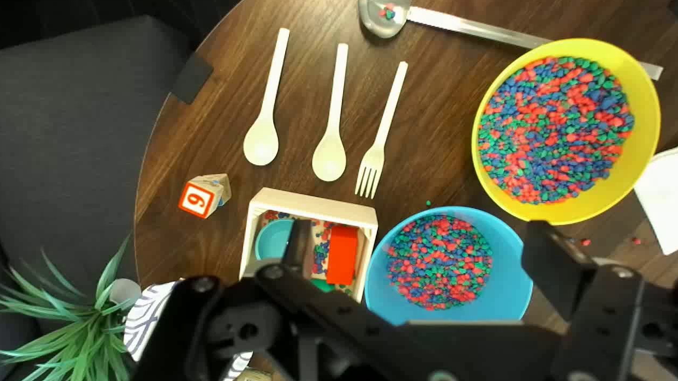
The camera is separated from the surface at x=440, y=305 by 18.8in.
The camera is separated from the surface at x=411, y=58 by 16.5in.
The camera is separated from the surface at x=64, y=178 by 44.8in.
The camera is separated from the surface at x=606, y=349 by 3.0in.
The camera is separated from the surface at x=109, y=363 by 41.2in.
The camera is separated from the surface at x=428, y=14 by 15.9in.
